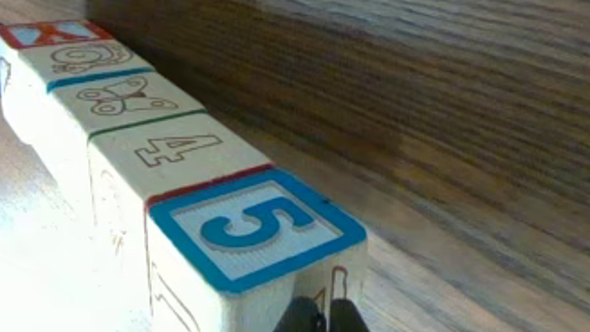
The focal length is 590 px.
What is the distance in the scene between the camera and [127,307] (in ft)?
0.826

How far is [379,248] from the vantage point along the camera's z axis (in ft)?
0.441

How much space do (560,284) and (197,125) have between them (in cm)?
8.2

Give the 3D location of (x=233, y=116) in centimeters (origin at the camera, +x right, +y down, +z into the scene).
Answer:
(-1.7, -1.4, 16.0)

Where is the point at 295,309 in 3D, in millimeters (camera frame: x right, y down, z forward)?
(0, 21, 88)

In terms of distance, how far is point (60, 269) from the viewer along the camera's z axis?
0.988 feet

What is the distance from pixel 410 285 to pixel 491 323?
0.064 ft

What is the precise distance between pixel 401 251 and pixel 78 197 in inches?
3.05

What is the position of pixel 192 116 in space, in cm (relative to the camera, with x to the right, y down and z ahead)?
(-2.4, -1.2, 13.8)

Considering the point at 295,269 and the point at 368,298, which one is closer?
the point at 295,269

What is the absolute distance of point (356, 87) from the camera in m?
0.125

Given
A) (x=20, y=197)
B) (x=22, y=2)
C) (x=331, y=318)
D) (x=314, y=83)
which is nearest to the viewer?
(x=331, y=318)

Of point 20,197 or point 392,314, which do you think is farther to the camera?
point 20,197

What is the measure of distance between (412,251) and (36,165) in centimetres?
21.7

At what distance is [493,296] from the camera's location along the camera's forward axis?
0.378ft

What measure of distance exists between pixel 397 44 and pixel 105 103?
0.236ft

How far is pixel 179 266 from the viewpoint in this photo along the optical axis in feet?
0.326

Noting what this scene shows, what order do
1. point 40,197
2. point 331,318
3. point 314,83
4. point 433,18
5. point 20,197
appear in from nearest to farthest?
1. point 331,318
2. point 433,18
3. point 314,83
4. point 40,197
5. point 20,197

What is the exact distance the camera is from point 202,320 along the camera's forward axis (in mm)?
97

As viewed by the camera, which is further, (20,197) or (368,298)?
(20,197)

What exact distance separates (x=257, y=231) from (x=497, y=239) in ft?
0.150

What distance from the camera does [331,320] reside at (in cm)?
8.5

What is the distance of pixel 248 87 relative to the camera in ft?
0.498
